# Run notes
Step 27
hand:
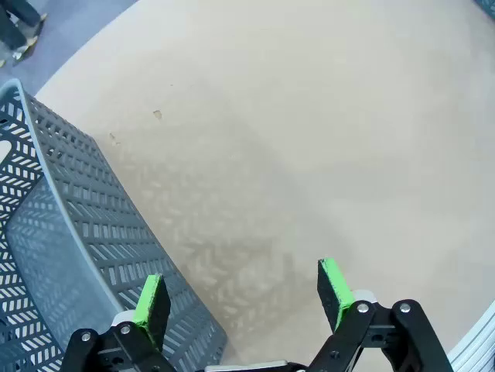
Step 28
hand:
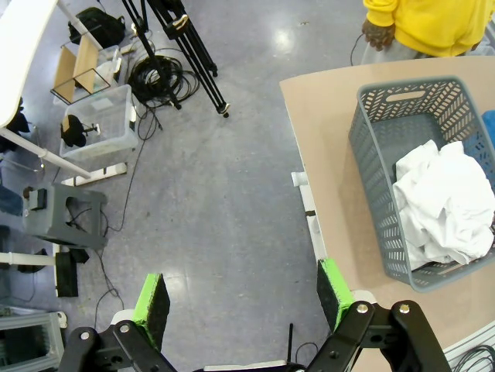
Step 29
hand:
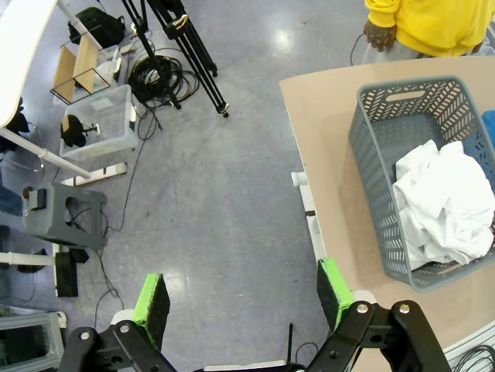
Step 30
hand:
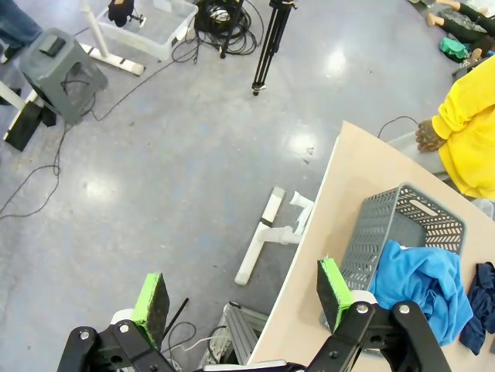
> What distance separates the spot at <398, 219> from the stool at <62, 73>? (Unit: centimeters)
138.5 cm
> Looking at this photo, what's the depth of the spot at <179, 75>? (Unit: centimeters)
144.8 cm
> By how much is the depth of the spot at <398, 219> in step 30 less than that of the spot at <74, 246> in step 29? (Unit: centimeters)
85.3 cm
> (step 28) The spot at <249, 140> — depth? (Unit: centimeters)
145.7 cm
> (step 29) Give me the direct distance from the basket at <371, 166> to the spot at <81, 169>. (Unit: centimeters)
157.8 cm
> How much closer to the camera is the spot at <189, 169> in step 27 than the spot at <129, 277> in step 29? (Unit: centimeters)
112.8 cm
